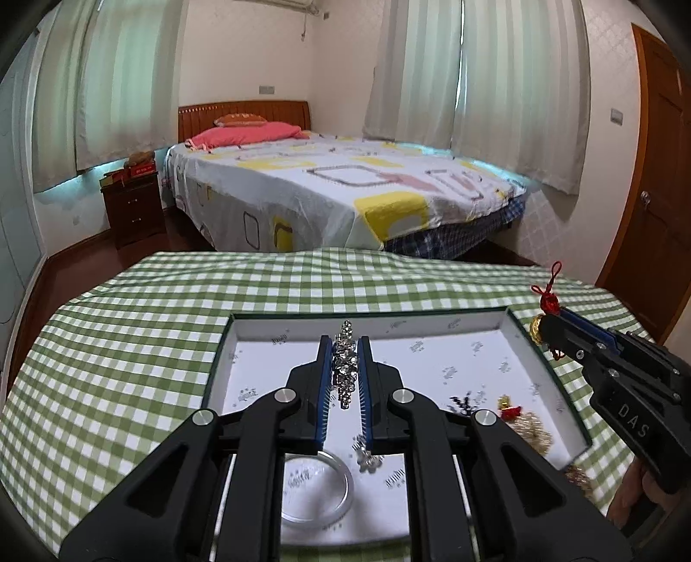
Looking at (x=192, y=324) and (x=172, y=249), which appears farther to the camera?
(x=172, y=249)

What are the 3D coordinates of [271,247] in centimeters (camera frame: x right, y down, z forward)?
(-20.2, -8.7, 70.0)

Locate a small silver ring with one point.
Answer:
(367, 461)

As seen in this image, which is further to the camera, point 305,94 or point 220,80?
point 305,94

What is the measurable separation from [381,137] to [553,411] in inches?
83.58

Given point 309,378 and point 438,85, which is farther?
point 438,85

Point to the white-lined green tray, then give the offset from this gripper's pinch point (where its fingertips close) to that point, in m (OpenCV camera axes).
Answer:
(436,318), offset (0.104, 0.010, 0.157)

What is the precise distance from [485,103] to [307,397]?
1829 millimetres

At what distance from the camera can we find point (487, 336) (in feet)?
0.974

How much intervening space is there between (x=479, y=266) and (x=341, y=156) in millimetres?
763

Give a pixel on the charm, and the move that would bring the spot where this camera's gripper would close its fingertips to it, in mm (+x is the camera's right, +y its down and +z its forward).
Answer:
(549, 301), offset (134, -20, 5)

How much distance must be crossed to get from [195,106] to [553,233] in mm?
2843

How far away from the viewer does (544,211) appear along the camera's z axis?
4.206ft

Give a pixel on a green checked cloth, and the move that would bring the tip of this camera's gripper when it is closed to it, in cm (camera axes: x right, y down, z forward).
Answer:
(130, 346), offset (-26.0, 4.7, 10.5)

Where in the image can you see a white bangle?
(318, 491)

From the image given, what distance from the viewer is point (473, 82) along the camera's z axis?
3.957ft

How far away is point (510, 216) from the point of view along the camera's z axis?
1228 millimetres

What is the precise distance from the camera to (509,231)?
4.940 feet

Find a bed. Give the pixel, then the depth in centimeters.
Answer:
[346,195], 51.7 centimeters

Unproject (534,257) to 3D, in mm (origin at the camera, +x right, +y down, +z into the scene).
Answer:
(1245, -140, 1436)

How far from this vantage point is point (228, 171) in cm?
82.2

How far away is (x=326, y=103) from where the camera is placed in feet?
7.344

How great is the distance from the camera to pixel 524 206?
136.3 cm
